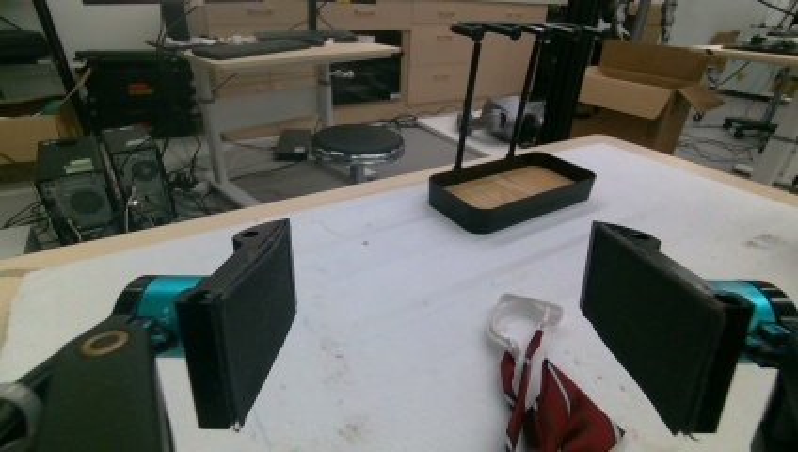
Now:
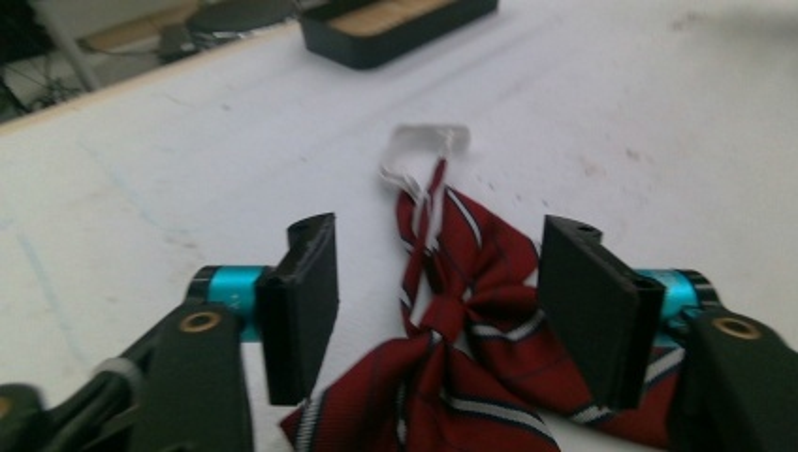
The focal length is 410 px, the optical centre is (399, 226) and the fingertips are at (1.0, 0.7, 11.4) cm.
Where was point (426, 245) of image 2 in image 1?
[525, 404]
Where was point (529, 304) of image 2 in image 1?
out of view
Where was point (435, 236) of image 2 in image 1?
[535, 399]
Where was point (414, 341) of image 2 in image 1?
out of view
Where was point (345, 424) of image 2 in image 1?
out of view
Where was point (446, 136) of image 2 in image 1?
[544, 311]
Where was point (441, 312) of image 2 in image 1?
out of view
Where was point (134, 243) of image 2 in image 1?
[298, 344]
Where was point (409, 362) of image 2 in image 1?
out of view
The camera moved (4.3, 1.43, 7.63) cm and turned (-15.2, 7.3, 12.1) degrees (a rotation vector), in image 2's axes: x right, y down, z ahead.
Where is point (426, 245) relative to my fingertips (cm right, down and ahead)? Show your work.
Match in image 1: (525, 404)
Lens distortion: small
Corrected for the turn = (525, 404) rotated by (15.2, -7.3, -12.1) degrees = (484, 261)
Disparity in x = 484 - 426 = 58 px
Pixels from centre = 484 - 399 = 85 px
Depth = (focal length * move right - pixels from centre * move ahead) / disparity = (410 * 4.3 - 85 * 7.63) / 58 = (1763 - 648.55) / 58 = 1114.45 / 58 = 19.2 cm
Right of the camera = (x - centre x) * depth / focal length = (426 - 399) * 19.2 / 410 = 1.3 cm
Down from the camera = (y - centre y) * depth / focal length = (245 - 226) * 19.2 / 410 = 0.9 cm
From the fingertips = (right, down, depth) - fingertips = (1.3, 0.9, 19.2) - (1.0, 0.7, 11.4) = (0.3, 0.2, 7.8) cm
Is that point where the fingertips would close? no
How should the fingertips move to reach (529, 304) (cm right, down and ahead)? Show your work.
Match in image 1: out of view, so can't triangulate
Depth: about 16.6 cm
Right of the camera = (x - centre x) * depth / focal length = (529 - 399) * 16.6 / 410 = 5.3 cm
Down from the camera = (y - centre y) * depth / focal length = (304 - 226) * 16.6 / 410 = 3.2 cm
From the fingertips = (right, down, depth) - fingertips = (5.3, 3.2, 16.6) - (1.0, 0.7, 11.4) = (4.3, 2.5, 5.2) cm
Is that point where the fingertips would close? no
